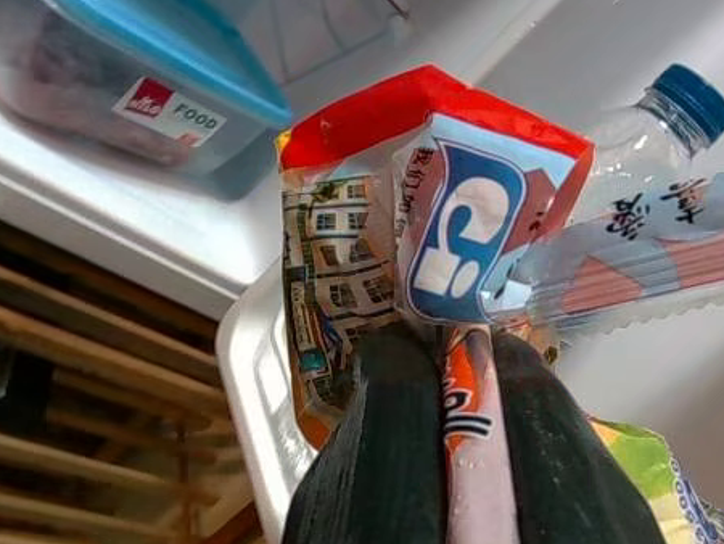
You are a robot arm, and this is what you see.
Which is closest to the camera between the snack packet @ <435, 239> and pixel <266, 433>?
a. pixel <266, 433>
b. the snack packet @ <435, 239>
b
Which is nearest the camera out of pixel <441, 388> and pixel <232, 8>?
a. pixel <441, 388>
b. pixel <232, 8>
a
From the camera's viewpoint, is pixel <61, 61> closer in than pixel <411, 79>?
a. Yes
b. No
b
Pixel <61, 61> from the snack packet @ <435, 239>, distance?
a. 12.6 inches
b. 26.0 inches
a
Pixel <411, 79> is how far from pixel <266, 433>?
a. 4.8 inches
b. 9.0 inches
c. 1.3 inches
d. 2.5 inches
b
